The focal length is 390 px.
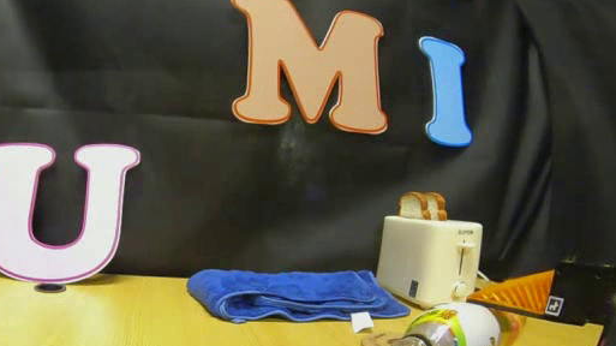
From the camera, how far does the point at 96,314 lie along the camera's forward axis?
1.303 ft

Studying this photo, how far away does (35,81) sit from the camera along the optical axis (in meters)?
0.559

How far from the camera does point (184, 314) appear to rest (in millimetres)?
462

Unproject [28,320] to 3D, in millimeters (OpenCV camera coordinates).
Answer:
(-307, 194, 321)

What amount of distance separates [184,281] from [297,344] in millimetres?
320

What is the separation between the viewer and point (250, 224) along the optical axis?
71.2 cm

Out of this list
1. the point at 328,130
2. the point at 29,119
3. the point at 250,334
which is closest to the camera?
the point at 250,334

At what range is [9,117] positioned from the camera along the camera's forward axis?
53.3 centimetres

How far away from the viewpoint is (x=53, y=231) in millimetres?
561

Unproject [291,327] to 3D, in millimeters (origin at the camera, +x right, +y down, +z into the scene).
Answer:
(-9, 223, 468)

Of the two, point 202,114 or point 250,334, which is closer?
point 250,334

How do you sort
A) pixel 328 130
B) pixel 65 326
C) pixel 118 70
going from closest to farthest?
pixel 65 326 < pixel 118 70 < pixel 328 130

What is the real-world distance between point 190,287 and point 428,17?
940mm

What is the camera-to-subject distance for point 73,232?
577 millimetres

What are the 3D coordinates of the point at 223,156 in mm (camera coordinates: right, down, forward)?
(-154, -34, 697)

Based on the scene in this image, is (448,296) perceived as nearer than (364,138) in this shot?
Yes

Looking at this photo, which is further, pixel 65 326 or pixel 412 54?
pixel 412 54

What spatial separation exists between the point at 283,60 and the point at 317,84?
85mm

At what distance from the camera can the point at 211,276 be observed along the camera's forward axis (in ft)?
1.836

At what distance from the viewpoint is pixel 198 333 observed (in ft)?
1.305

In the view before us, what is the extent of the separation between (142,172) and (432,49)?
77.4 cm

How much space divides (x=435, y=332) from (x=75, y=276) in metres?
0.552

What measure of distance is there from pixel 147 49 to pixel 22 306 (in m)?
0.557
